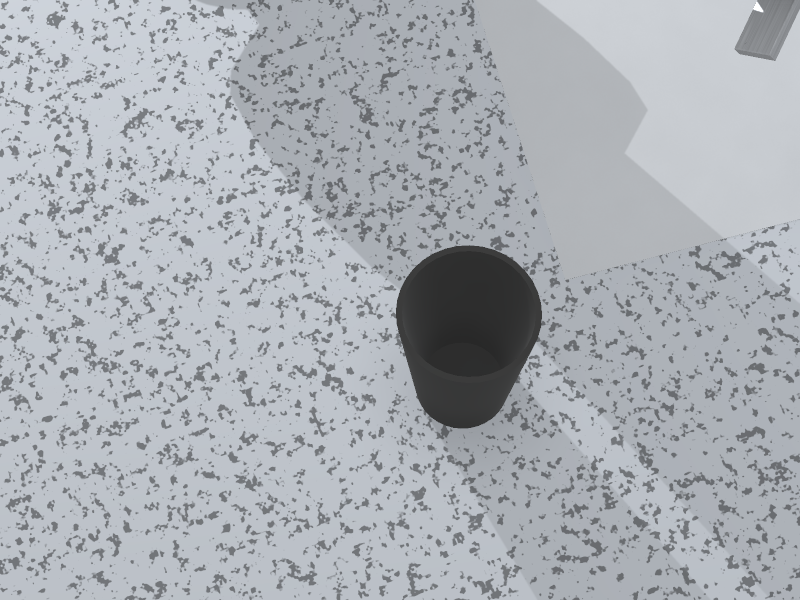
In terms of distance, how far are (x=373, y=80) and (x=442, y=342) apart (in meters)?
0.160

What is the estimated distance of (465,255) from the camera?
106.7 cm

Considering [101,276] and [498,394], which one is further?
[101,276]

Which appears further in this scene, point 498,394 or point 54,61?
point 54,61

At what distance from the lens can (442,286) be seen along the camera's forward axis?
109.2 cm

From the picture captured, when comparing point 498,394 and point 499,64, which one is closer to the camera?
point 498,394

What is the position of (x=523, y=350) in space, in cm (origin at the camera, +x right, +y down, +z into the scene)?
(6.0, 2.5, 107.7)

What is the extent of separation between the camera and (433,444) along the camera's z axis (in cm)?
114.2

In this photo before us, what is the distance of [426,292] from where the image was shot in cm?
108.6

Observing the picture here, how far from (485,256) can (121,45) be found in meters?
0.276

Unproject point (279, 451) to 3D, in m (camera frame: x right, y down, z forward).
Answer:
(-0.062, 0.078, 1.141)

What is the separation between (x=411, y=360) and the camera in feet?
3.467

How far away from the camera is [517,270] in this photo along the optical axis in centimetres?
105.9

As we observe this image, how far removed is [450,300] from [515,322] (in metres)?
0.036

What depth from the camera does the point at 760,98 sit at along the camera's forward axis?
3.971 ft

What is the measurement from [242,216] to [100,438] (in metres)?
0.142

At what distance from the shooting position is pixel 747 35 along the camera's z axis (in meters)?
1.001
